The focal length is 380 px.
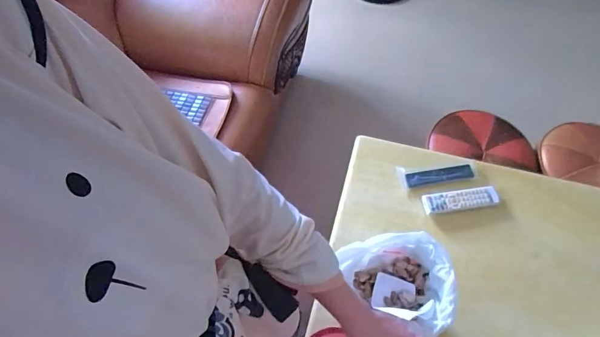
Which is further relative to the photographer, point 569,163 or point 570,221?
point 569,163

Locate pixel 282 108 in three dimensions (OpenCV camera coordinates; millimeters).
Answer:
(-66, -223, 1409)

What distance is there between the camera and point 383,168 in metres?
1.01

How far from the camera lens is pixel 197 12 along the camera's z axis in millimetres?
1395

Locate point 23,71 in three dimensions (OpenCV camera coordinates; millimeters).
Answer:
(-144, -50, 199)

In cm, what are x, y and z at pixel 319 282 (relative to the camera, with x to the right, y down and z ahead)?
(2.2, 12.7, 42.6)

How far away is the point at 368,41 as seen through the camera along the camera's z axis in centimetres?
220.2

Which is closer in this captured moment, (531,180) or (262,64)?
(531,180)

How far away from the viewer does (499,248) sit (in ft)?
2.96

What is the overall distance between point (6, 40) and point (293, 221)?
0.30 m

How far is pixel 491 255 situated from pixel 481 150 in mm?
479

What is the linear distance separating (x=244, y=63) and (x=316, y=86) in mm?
700

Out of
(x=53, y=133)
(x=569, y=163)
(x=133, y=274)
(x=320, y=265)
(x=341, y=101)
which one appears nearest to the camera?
(x=53, y=133)

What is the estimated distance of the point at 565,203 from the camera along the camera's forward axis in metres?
0.94

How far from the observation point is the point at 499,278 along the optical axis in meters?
0.88

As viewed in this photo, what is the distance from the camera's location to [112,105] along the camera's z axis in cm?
25.9

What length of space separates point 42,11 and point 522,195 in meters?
1.03

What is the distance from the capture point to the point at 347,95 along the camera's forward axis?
6.543 feet

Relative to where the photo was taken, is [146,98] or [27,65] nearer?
[27,65]

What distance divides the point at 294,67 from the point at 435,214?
922 millimetres

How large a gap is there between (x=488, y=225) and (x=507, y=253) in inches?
2.91

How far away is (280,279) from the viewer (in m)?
0.43

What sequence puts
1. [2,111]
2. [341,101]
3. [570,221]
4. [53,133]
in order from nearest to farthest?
[2,111], [53,133], [570,221], [341,101]
